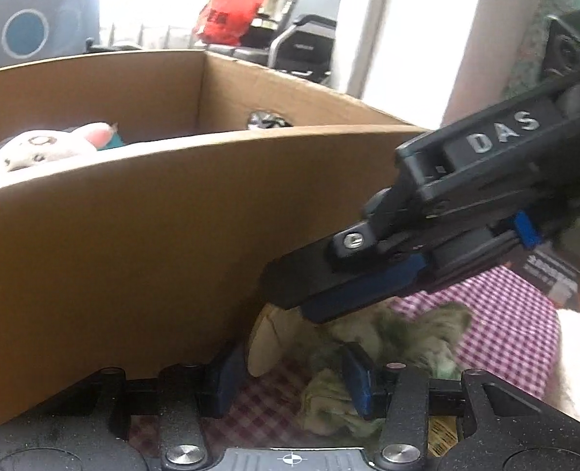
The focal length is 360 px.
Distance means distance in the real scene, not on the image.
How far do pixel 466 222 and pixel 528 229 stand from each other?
30 mm

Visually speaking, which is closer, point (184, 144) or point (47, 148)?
point (184, 144)

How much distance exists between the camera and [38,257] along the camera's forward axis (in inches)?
3.12

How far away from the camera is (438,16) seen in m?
0.76

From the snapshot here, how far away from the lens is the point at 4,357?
8.3 cm

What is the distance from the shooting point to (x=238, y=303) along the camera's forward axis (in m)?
0.16

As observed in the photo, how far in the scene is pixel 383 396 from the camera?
0.321 feet

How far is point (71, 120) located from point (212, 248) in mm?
274

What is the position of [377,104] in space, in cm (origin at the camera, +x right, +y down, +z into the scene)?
(24.7, -37.9, 98.9)

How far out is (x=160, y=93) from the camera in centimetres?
34.3

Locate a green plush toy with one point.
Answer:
(395, 338)

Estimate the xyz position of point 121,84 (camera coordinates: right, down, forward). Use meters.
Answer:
(-0.164, -0.150, 0.312)

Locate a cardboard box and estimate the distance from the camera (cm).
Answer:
[99,255], 9.4 cm

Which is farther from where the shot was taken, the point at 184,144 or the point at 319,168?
the point at 319,168

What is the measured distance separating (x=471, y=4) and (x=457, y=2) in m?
0.04

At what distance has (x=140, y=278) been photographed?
0.11 meters

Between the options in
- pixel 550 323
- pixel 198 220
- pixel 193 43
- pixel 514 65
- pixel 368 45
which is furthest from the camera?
pixel 193 43

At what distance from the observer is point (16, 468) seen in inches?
1.60

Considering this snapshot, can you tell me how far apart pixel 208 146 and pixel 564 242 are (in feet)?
0.41
